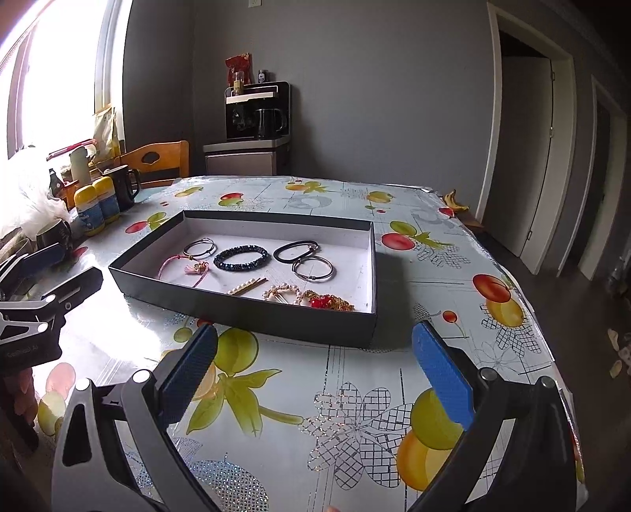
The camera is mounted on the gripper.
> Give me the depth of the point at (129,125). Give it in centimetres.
Approximately 82.0 centimetres.
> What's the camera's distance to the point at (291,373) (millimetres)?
Estimated at 169 millimetres.
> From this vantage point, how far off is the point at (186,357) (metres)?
Estimated at 0.079 metres.
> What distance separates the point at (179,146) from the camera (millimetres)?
Roughly 699 millimetres.
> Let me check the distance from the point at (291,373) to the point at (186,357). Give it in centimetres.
~10.7 centimetres
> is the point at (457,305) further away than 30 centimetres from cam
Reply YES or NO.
NO
